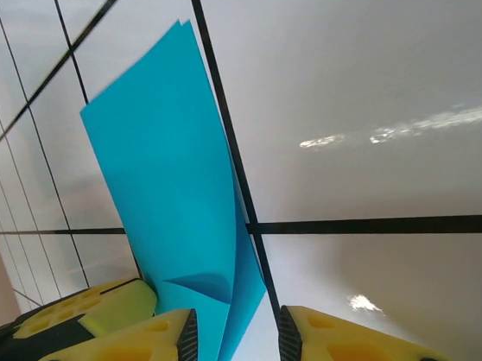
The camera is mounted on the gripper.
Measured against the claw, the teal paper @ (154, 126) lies left.
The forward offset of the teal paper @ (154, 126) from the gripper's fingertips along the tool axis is 73 mm.
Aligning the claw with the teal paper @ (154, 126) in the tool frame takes 35 mm to the left and 36 mm up.
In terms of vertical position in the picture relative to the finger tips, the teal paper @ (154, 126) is further up.
